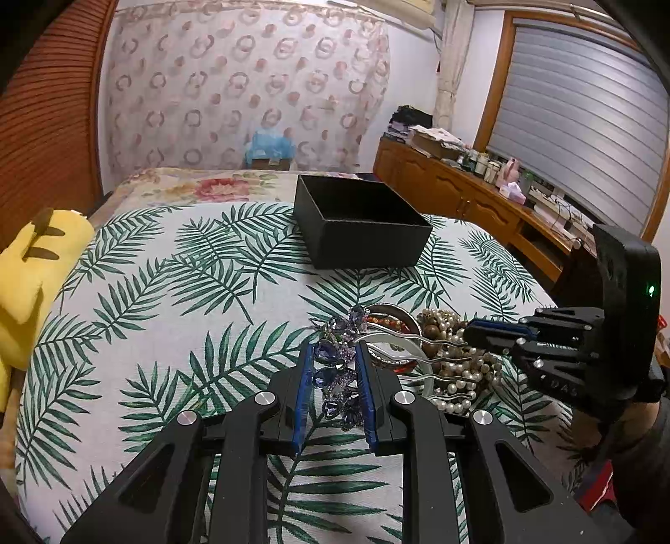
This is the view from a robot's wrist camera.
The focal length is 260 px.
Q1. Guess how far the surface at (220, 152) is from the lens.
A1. The surface at (220, 152) has a depth from the camera of 169 cm.

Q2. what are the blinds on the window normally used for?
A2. they're used to block or let in light and give some privacy.

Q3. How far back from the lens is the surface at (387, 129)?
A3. In camera coordinates, the surface at (387, 129) has a depth of 202 cm.

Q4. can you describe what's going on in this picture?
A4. black gripper jaws reach toward a pile of beaded jewellery on a leaf-print tablecloth, with another gripper coming in from the right and an open black box behind the pile.

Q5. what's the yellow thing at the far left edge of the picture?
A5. a yellow plush-looking item with brown marks

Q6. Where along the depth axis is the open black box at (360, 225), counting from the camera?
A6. Measured from the camera, the open black box at (360, 225) is 23 cm away.

